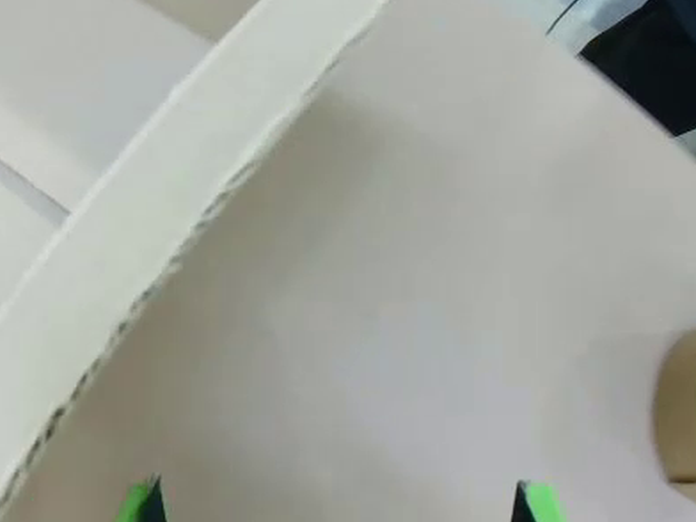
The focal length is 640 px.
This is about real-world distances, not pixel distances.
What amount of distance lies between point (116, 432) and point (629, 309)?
28.8 cm

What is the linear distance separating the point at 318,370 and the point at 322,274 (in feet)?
0.16

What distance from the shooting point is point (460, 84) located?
0.36m

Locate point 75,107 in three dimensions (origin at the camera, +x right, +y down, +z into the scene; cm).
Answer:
(-14.4, -8.5, 31.2)

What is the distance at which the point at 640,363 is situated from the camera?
339 millimetres

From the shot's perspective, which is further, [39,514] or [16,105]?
[16,105]

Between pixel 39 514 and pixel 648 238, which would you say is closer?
pixel 39 514

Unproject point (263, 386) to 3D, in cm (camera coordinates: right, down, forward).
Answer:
(-4.0, 5.9, 29.6)

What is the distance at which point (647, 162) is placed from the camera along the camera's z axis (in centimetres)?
37.6

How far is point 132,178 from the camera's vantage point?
20.5 centimetres

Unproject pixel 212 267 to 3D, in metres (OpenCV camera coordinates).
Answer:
(-0.066, 0.003, 0.306)

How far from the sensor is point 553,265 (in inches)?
13.50

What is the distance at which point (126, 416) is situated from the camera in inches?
11.01

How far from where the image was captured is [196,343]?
0.969 ft

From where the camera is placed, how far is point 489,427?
1.023 ft

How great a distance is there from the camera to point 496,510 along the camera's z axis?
301mm

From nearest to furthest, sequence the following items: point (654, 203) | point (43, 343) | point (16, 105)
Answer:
point (43, 343) < point (16, 105) < point (654, 203)

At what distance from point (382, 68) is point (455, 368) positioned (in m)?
0.17

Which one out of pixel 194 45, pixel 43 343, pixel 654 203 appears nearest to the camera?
pixel 43 343

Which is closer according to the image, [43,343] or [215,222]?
[43,343]

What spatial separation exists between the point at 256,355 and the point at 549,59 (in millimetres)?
260

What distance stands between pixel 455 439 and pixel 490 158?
0.513 feet

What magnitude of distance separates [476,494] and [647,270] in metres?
0.17
